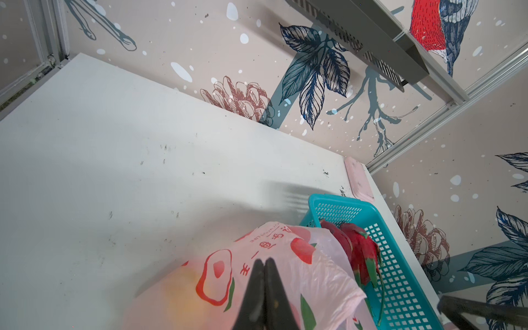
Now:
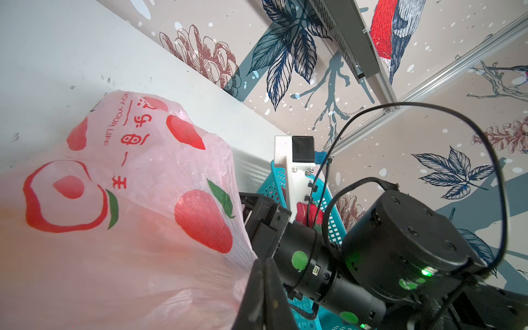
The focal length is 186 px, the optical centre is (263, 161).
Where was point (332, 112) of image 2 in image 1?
[378, 119]
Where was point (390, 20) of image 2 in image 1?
[437, 9]
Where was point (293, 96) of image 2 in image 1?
[329, 112]
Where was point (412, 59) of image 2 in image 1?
[478, 41]
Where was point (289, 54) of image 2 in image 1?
[318, 75]
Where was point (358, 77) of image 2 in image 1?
[401, 84]
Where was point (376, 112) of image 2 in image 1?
[437, 108]
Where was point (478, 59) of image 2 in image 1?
out of view
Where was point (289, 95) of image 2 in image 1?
[325, 112]
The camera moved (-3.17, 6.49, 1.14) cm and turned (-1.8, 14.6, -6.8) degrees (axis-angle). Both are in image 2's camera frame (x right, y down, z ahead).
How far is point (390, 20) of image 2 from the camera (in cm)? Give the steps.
In image 1: (437, 9)
Lens distortion: small, but non-square pixels can throw off triangulation
Depth by eye ~ 58.6 cm
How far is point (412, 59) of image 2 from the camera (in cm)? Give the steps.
In image 1: (478, 41)
Lens distortion: small, but non-square pixels can throw off triangulation
Depth by eye ~ 69.7 cm
